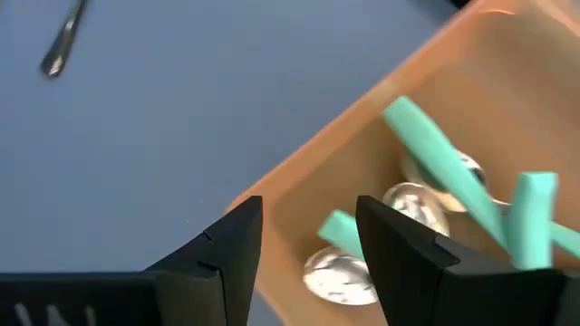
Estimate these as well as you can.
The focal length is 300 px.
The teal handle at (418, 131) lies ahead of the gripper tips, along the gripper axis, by 2.8 inches.
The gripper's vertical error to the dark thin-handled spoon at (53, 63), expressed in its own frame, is 1.9 inches up.
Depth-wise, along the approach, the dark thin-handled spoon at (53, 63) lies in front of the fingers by 5.8 inches.
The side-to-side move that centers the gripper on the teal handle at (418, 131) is 2.6 inches to the right.
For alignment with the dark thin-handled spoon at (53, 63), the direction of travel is left.
